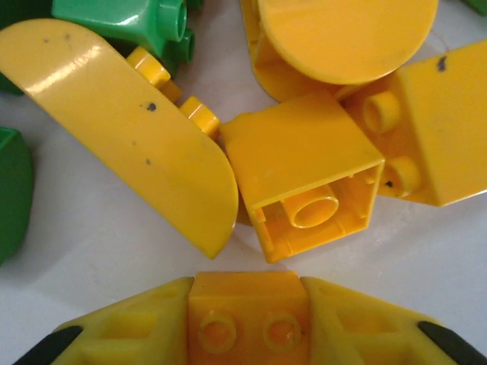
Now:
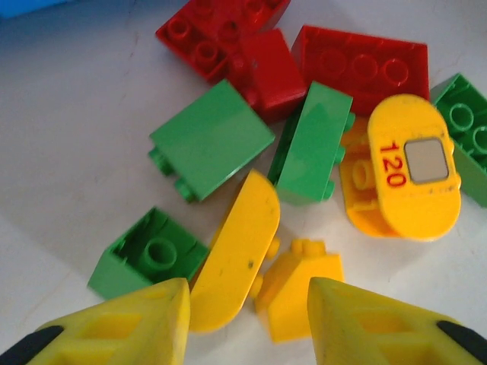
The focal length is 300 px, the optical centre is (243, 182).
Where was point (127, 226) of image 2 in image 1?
out of view
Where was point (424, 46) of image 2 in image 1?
out of view
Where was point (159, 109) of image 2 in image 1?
out of view
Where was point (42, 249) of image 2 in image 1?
out of view
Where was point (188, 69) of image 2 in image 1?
out of view
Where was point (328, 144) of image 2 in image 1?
out of view
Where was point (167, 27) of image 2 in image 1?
out of view
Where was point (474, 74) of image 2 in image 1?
out of view
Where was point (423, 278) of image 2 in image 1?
hidden
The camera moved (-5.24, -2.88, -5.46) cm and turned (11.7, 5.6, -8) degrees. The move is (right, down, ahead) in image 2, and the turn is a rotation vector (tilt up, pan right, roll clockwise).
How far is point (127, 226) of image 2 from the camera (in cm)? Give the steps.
Match in image 1: out of view, so can't triangulate
Estimated depth ≈ 13.6 cm
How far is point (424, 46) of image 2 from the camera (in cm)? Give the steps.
Match in image 1: out of view, so can't triangulate
Estimated depth ≈ 14.4 cm
